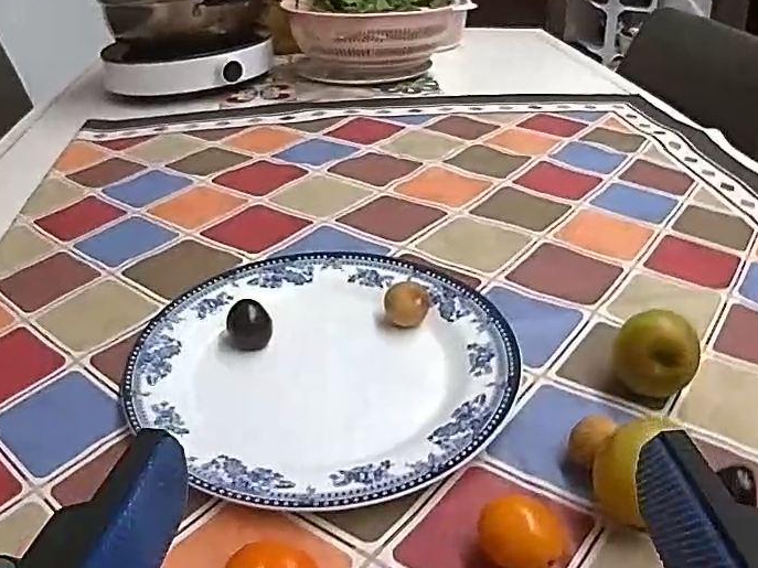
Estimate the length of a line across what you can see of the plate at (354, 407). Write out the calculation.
Physical size ≈ 21.6 cm
Edges: (121, 381), (519, 381)
Size in the image = 519 - 121 = 398 px
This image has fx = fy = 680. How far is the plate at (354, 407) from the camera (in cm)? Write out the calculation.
Depth = focal length × physical size / size in the image = 680 × 21.6 / 398 = 36.9 cm
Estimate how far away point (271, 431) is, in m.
0.333
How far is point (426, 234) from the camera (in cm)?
52.4
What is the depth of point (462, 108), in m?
0.816
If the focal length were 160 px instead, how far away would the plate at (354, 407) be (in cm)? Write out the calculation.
Depth = focal length × physical size / size in the image = 160 × 21.6 / 398 = 8.7 cm
